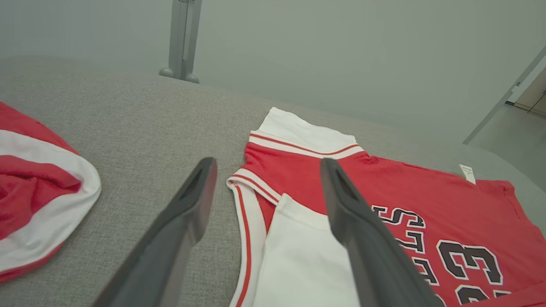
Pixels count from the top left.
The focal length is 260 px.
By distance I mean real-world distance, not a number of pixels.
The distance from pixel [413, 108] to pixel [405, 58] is 170mm.
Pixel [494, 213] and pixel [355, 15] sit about 510mm from each other.
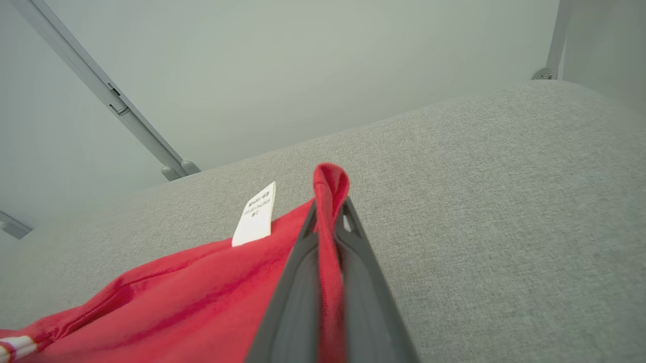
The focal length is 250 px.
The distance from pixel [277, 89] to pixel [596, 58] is 631mm.
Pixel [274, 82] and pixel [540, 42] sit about 515mm from each other.
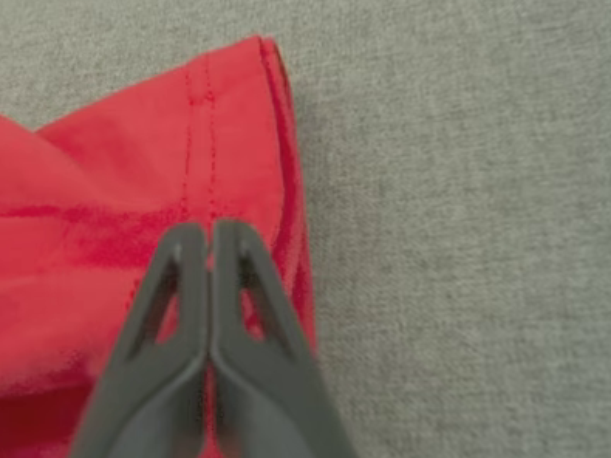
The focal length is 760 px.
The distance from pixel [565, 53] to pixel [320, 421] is 121mm.
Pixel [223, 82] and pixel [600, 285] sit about 80mm from each other.
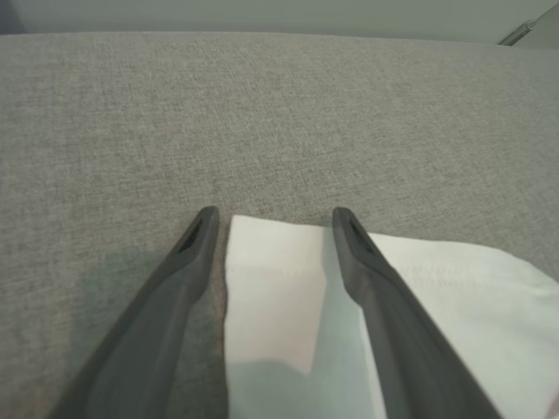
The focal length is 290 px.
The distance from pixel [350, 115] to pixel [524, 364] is 116mm.
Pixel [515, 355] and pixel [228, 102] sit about 143mm from each other.
